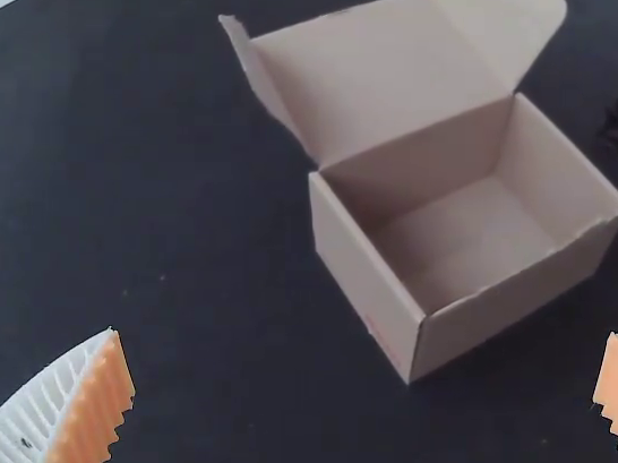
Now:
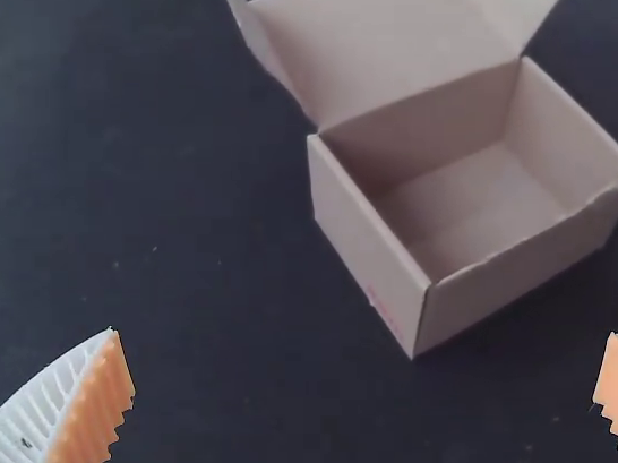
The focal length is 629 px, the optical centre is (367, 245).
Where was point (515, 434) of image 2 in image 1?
[506, 455]
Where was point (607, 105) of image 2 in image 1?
[598, 136]
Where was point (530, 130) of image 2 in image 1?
[522, 164]
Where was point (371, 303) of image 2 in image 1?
[370, 332]
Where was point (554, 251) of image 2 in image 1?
[543, 282]
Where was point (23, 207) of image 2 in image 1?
[32, 235]
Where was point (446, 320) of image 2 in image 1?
[440, 349]
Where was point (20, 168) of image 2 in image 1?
[28, 195]
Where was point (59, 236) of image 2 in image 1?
[68, 263]
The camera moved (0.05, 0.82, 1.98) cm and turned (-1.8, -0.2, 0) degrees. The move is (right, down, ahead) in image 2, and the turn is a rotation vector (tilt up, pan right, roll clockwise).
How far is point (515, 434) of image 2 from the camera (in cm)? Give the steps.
In image 1: (506, 455)
Lens distortion: too large to triangulate
Depth by eye: about 36.2 cm
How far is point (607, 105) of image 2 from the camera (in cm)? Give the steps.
In image 1: (598, 136)
Lens distortion: too large to triangulate
Depth by eye: about 53.3 cm
